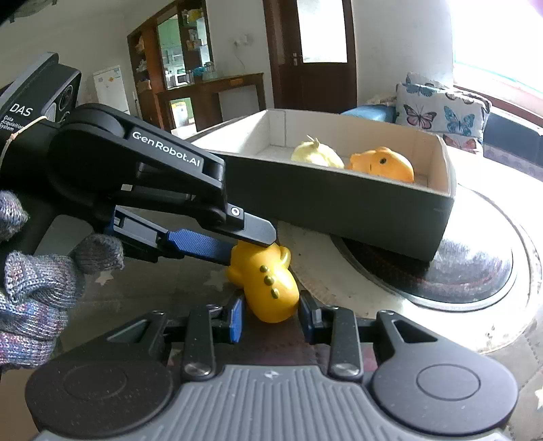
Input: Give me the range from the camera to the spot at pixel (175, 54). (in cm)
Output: 328.7 centimetres.
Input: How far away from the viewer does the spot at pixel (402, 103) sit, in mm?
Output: 1289 millimetres.
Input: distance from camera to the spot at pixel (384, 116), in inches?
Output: 49.8 inches.
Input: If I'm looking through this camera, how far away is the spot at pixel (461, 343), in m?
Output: 0.132 metres.
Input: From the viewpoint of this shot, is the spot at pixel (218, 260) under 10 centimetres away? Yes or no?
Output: No.
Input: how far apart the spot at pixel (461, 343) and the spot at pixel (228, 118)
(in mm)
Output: 3165 millimetres.
